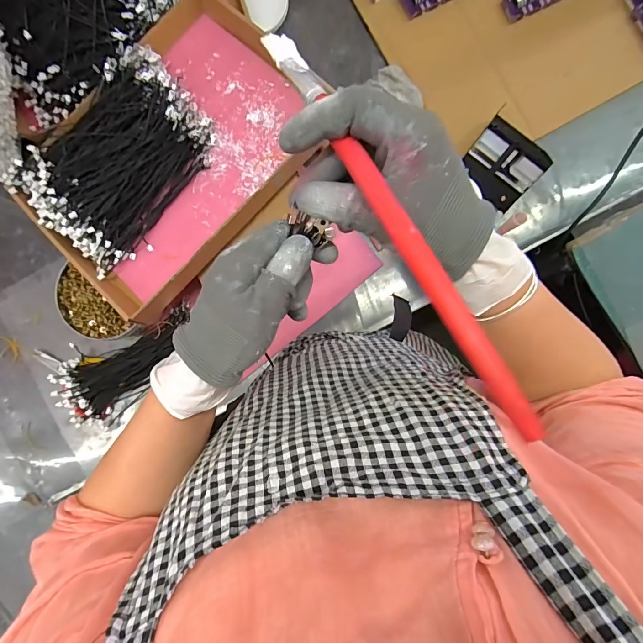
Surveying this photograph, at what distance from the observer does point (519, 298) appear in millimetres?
252

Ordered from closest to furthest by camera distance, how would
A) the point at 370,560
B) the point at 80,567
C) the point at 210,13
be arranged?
1. the point at 370,560
2. the point at 80,567
3. the point at 210,13

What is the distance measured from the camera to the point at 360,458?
20.9 centimetres

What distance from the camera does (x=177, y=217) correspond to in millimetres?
541

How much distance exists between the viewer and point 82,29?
55.3 cm

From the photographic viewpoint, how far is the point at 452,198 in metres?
0.207

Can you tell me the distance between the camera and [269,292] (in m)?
0.227

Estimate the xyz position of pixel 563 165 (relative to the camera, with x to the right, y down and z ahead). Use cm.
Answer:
(39.4, -25.3, 60.1)

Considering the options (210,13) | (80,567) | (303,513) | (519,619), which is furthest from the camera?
(210,13)

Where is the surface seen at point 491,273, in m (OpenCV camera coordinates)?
(0.108, -0.030, 0.231)

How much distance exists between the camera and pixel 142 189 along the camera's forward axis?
52.6 cm

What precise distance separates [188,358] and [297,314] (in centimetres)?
9.3

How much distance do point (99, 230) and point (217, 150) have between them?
0.209 m

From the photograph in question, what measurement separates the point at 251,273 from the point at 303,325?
37.1 centimetres

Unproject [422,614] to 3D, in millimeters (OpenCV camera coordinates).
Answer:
(43, 124, 147)

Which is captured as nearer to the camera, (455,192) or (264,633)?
(264,633)

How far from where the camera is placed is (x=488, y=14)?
59.9 centimetres

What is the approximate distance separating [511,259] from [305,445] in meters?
0.177

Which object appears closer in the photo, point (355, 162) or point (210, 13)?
point (355, 162)

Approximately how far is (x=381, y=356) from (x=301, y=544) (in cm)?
19.1

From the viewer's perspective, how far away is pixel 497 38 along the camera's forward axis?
60.0cm

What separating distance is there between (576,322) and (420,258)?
0.176 m

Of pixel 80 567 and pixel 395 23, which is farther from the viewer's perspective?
pixel 395 23
